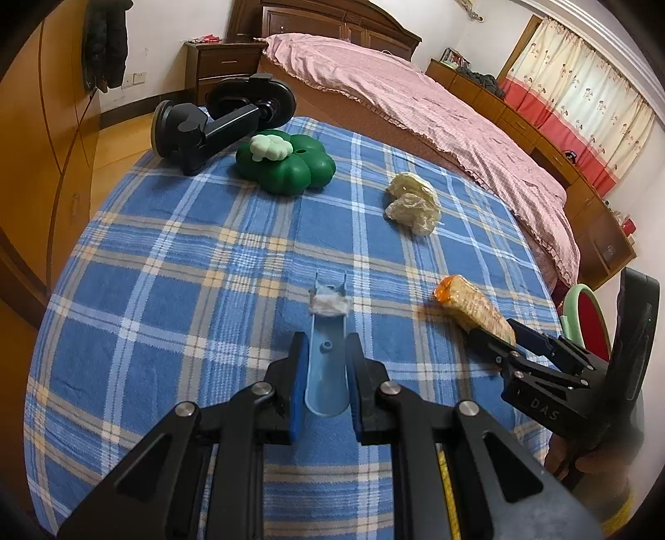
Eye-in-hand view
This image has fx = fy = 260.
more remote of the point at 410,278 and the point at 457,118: The point at 457,118
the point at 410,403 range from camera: 7 cm
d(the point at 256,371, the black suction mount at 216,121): 22 cm
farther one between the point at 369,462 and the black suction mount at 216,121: The black suction mount at 216,121
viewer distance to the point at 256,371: 14 cm
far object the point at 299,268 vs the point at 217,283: The point at 299,268
